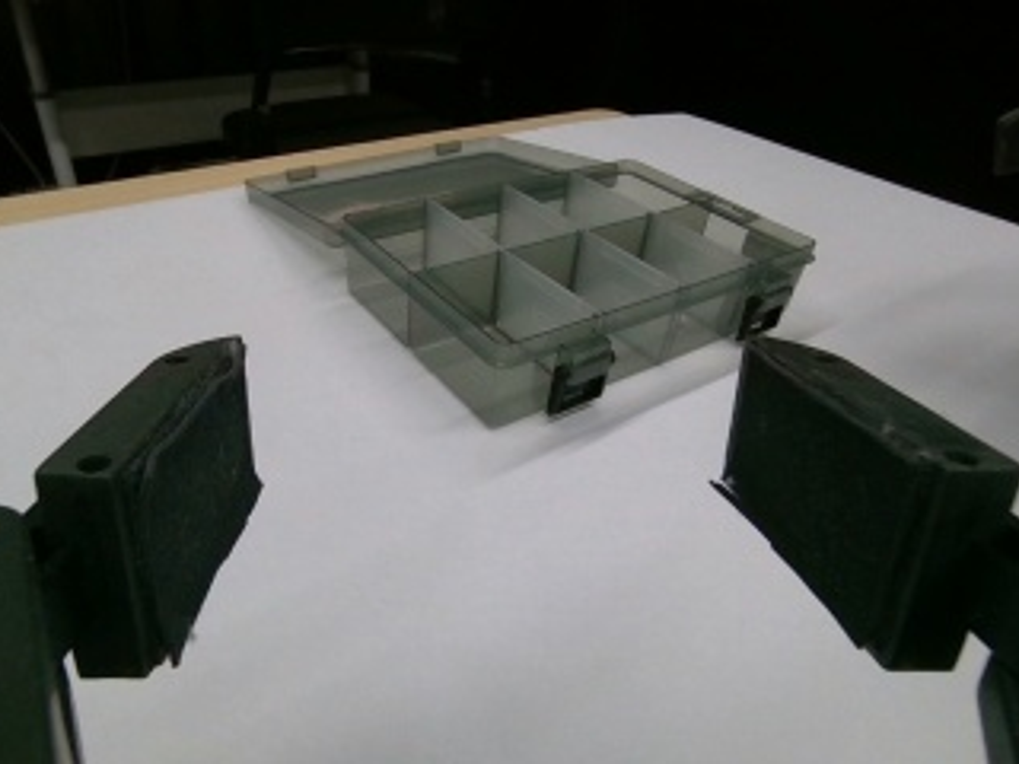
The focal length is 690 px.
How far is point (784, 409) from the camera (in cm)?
9.4
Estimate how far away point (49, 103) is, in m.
1.445
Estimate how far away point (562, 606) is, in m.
0.209
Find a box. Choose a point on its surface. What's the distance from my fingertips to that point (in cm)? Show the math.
Where the fingertips would meet: pixel (511, 421), depth: about 11.2 cm
Box: pixel (587, 272), depth: about 33.4 cm
Ahead = object depth - fingertip depth = 33.4 - 11.2 = 22.2 cm
Right of the fingertips: about 5.8 cm
Down from the fingertips: about -5.9 cm
Distance = sqrt(ahead^2 + right^2 + down^2) = sqrt(22.2^2 + 5.8^2 + (-5.9)^2) = 23.7 cm
